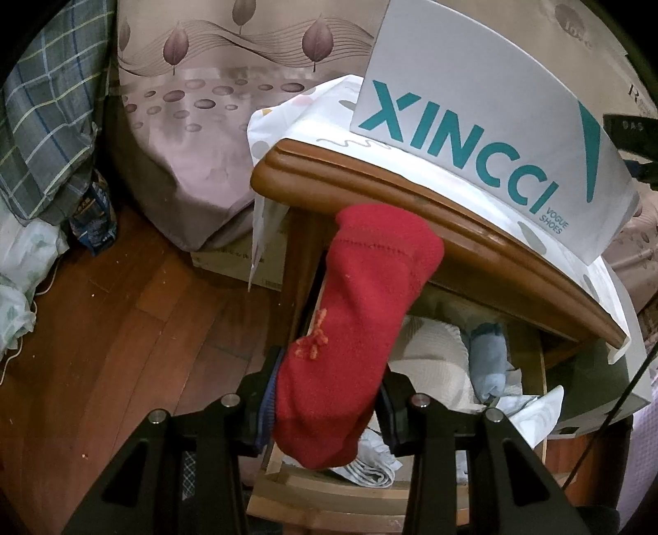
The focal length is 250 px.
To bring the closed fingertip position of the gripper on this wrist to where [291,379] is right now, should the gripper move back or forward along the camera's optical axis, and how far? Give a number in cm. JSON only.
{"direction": "back", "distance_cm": 4.2}

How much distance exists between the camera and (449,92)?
0.366 ft

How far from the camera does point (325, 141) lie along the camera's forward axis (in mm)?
134

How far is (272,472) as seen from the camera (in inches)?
6.27

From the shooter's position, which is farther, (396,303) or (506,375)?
(506,375)

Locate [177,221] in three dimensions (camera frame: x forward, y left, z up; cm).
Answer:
(51.0, 34.8, 14.6)

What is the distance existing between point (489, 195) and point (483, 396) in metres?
0.23

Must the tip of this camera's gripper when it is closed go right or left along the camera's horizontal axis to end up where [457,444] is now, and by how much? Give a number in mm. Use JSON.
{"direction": "right", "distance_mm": 43}

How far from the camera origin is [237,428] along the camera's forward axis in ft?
0.22

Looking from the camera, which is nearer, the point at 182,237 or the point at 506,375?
the point at 506,375

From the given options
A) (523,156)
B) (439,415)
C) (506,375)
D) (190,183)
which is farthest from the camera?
(190,183)

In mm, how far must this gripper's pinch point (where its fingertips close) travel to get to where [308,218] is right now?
97

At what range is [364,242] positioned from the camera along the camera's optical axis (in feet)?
0.32

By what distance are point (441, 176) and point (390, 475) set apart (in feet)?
0.80

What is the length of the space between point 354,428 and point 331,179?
4.64 inches

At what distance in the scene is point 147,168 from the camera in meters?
0.45

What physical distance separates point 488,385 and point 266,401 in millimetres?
283

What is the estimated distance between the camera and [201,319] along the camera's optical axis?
1.808ft

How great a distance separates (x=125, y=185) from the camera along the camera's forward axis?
59.2 centimetres

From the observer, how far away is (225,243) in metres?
0.48

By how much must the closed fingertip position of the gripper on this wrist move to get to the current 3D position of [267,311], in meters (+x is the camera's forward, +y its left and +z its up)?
(0.472, 0.139, -0.033)

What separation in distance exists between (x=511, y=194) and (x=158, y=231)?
0.86 metres

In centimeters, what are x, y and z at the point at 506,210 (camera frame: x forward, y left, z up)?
(14.8, -13.7, 5.5)

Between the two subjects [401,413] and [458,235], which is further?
[458,235]

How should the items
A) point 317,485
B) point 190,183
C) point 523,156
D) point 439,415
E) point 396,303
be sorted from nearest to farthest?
1. point 439,415
2. point 396,303
3. point 523,156
4. point 317,485
5. point 190,183

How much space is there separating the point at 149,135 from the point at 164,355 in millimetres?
495

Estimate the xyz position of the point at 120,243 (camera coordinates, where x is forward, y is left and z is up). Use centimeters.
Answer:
(61.2, 65.9, 12.8)
